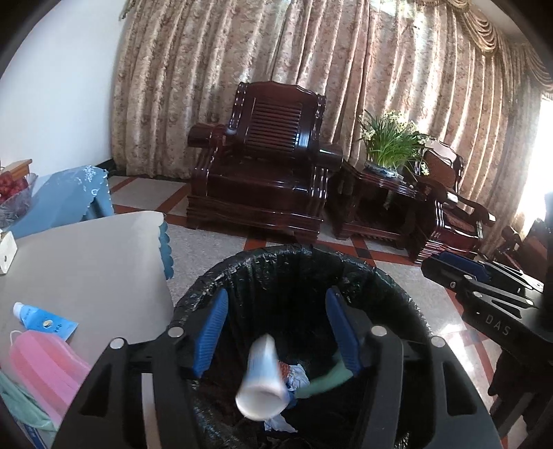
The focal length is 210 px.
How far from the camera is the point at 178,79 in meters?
1.377

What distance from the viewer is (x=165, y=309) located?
0.238 meters

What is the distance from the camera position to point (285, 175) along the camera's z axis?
4.198ft

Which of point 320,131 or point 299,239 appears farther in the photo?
point 320,131

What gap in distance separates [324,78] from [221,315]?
1.866 metres

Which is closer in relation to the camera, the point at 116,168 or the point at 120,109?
the point at 120,109

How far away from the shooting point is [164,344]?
65 mm

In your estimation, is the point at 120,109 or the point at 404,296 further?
the point at 120,109

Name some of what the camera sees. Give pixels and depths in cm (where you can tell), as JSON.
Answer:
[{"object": "dark wooden armchair", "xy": [263, 176], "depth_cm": 118.3}, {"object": "pink mask", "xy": [45, 366]}, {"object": "black bag", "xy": [242, 269], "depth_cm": 28.9}, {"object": "table", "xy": [86, 263]}, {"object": "potted plant", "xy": [394, 145], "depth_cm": 115.5}, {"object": "blue tube", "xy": [41, 319]}]

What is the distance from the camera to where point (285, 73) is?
4.450 feet

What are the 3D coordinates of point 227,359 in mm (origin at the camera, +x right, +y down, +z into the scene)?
(-76, 192, 282)

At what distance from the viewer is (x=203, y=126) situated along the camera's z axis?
975mm

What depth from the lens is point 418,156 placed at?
1.193 meters

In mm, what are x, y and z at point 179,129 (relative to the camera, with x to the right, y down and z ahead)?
(-899, -977, 1626)

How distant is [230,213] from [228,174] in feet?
0.729

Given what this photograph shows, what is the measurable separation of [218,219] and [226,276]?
0.975 metres

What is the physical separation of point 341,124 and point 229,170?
3.632ft

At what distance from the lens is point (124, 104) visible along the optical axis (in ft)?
4.786
